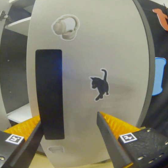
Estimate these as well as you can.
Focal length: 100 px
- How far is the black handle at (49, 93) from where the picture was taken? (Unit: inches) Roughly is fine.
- 4 inches
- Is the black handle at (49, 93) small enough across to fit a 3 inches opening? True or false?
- true
